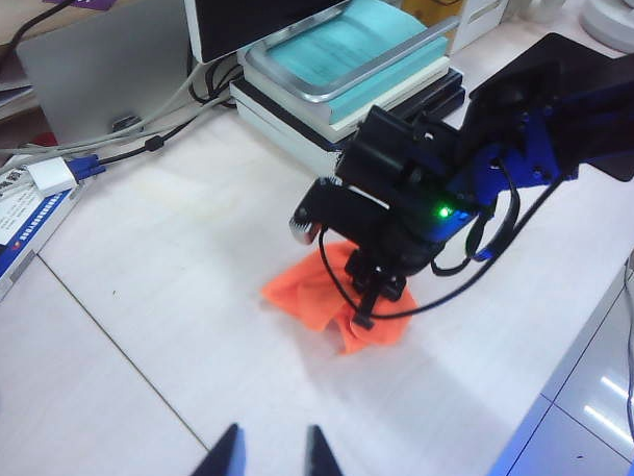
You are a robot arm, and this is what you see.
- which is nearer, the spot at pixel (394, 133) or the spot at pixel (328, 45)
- The spot at pixel (394, 133)
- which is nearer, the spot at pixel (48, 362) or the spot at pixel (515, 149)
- The spot at pixel (515, 149)
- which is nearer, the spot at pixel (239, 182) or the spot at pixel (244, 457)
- The spot at pixel (244, 457)
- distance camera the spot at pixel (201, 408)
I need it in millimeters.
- About 442 mm
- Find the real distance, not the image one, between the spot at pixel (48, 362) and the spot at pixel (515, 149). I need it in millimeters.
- About 451 mm
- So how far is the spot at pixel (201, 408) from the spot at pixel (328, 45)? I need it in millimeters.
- About 494 mm
